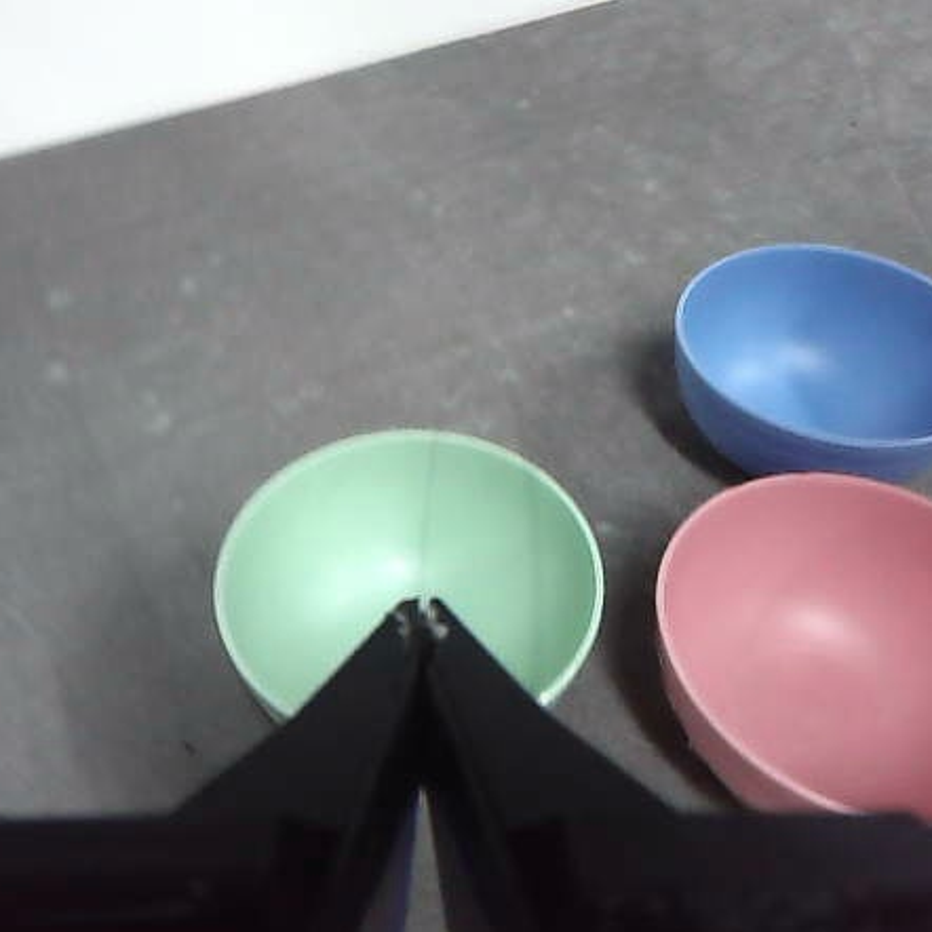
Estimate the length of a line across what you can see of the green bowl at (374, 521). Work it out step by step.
True size ≈ 14.9 cm
Edge pixels: (215, 581), (600, 559)
Size in the image = √((600 - 215)² + (581 - 559)²) = 386 px
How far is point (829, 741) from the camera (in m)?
0.39
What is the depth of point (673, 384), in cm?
54.5
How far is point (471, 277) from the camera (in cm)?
61.5
